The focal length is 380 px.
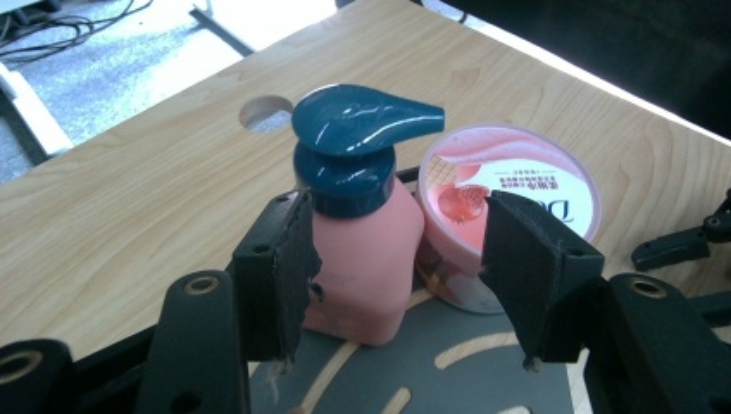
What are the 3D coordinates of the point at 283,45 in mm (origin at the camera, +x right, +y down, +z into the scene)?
(-88, -174, 402)

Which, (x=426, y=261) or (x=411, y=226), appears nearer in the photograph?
(x=411, y=226)

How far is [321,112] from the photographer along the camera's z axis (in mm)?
123

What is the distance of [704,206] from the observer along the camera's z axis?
0.932 feet

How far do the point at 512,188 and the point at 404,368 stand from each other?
0.118 metres

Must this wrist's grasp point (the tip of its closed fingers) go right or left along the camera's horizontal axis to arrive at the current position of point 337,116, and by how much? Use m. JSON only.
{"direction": "left", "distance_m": 0.019}

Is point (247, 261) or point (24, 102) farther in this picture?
point (24, 102)

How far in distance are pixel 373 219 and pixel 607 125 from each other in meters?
0.298

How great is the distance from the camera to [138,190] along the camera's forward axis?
11.34 inches

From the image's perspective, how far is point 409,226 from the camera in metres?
0.170

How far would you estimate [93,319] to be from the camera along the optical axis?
0.755ft

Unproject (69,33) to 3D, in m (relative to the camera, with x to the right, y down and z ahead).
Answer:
(-1.203, -0.707, 1.510)

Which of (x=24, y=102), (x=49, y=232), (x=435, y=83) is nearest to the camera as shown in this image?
(x=49, y=232)

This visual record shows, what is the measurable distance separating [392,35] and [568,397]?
14.61 inches

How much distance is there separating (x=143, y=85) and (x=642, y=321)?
5.176 ft

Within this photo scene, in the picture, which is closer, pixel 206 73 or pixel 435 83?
pixel 435 83

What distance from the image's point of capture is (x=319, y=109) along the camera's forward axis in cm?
12.4

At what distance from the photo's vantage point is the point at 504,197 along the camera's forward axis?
102 millimetres

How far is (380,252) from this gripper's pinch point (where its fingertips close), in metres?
0.040

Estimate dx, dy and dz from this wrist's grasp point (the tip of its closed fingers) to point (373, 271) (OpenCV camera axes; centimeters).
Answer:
(-0.6, 1.9, 4.0)

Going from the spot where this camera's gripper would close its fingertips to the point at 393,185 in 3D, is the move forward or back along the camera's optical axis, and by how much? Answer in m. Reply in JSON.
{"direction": "forward", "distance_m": 0.034}

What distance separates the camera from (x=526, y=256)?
0.085 metres

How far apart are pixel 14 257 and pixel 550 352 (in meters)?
0.330

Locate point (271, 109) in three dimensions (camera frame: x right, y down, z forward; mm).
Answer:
(-89, -93, 353)

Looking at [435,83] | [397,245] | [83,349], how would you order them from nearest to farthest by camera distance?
[397,245]
[83,349]
[435,83]

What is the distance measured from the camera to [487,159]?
8.30 inches

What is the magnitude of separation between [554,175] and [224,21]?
1.707 metres
